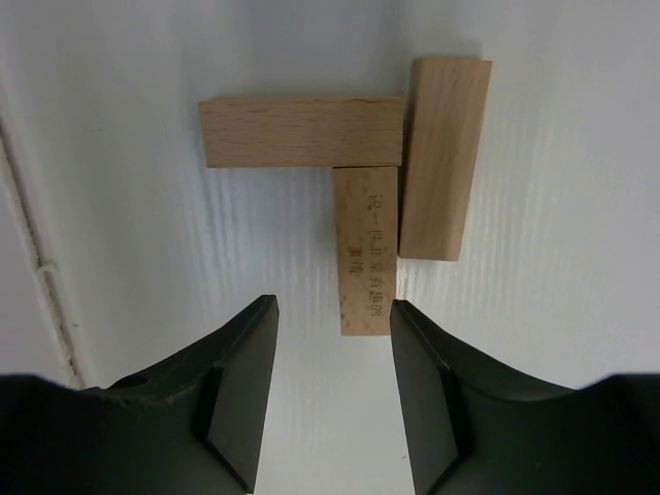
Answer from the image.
[request] Estimate the physical length of the wood block at pixel [452, 85] from the picture. Roughly is fine.
[reply] 7 cm end to end.
